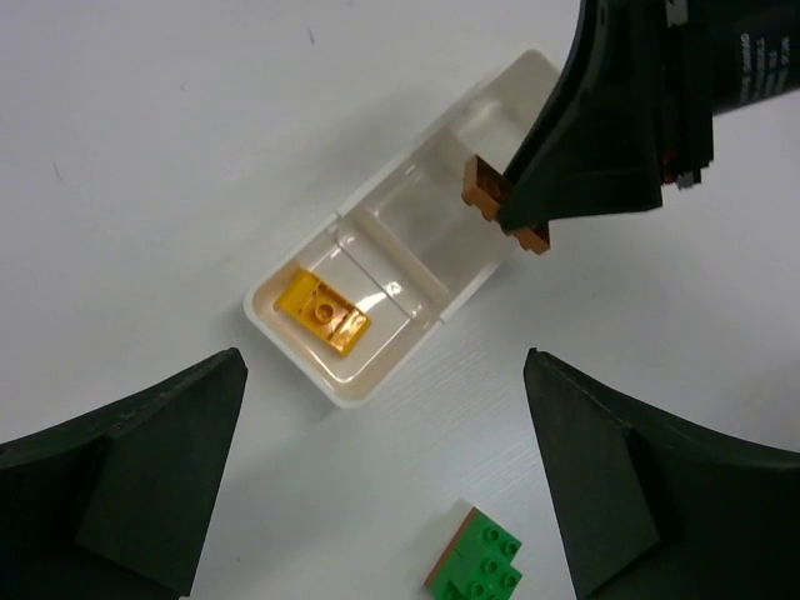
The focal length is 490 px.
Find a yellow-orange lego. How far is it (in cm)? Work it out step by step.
Pixel: (315, 305)
Edges: (289, 285), (359, 338)
Size in the image = √((359 − 289)² + (338 − 285)²) = 88 px
Actual size ≈ 5.9 cm
Depth = focal length × actual size / size in the image = 490 × 5.9 / 88 = 32.9 cm
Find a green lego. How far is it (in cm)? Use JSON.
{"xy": [473, 569], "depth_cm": 30.5}
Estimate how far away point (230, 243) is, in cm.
34.3
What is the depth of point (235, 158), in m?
0.35
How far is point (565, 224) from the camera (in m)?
0.41
